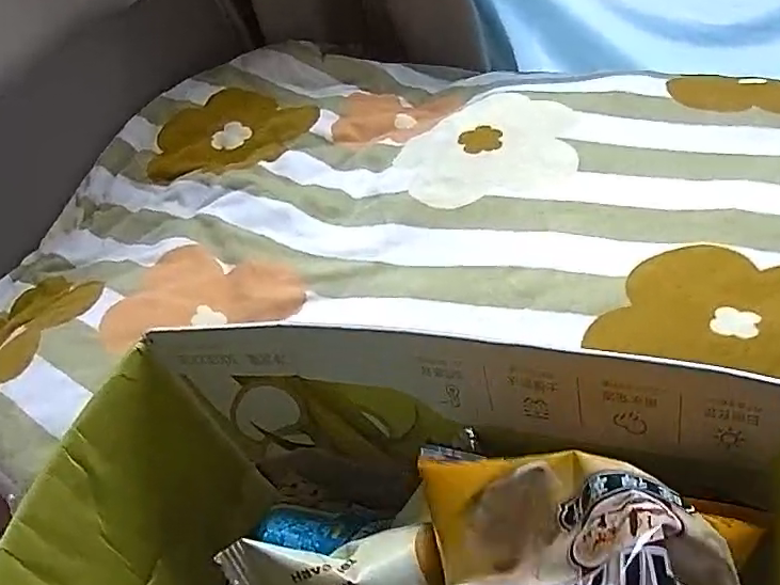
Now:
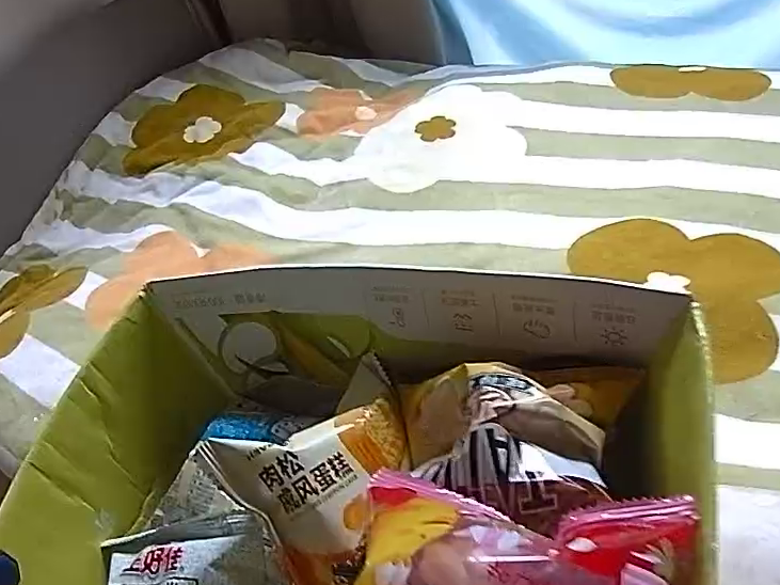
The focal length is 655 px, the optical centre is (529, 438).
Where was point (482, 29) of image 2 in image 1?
[528, 33]
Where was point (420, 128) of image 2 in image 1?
[464, 138]
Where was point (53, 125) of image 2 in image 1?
[75, 129]
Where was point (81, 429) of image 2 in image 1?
[65, 507]
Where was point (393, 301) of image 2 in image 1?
[445, 377]
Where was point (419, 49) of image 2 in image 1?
[461, 54]
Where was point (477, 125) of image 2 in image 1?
[525, 136]
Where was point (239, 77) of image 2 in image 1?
[272, 80]
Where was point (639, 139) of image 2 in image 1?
[700, 156]
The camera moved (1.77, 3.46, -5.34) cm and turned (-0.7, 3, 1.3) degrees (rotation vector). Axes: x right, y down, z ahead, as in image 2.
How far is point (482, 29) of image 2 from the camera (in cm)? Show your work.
Match in image 1: (528, 33)
Lens distortion: too large to triangulate
Estimated depth ≈ 109.0 cm
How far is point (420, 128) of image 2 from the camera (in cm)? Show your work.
Match in image 1: (464, 138)
Lens distortion: too large to triangulate
Estimated depth ≈ 82.5 cm
